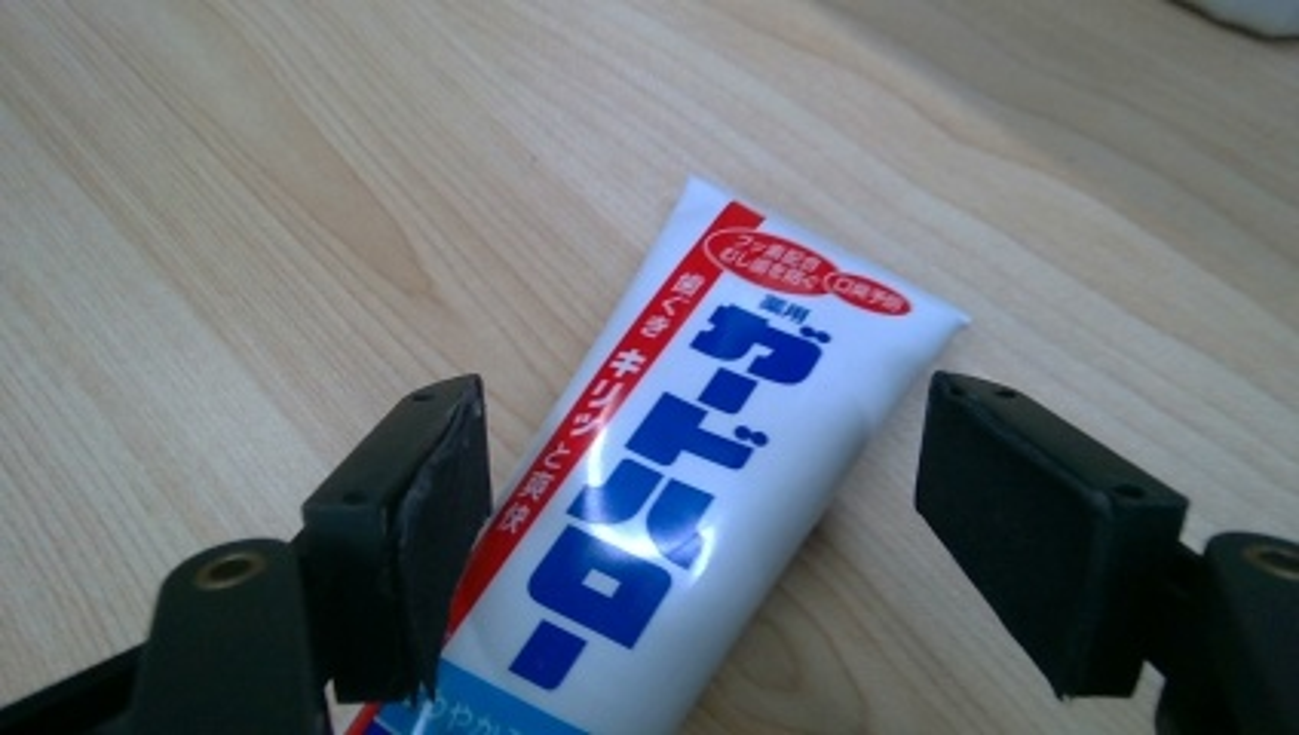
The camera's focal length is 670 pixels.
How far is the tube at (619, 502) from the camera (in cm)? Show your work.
Real size ≈ 4.2 cm
Edges: (532, 447), (763, 592)
Size in pixels = √((763 - 532)² + (592 - 447)²) = 273 px
Distance from the camera = focal length × real size / size in pixels = 670 × 4.2 / 273 = 10.3 cm
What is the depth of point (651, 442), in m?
0.104
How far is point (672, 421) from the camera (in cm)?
10.6
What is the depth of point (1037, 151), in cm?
14.7
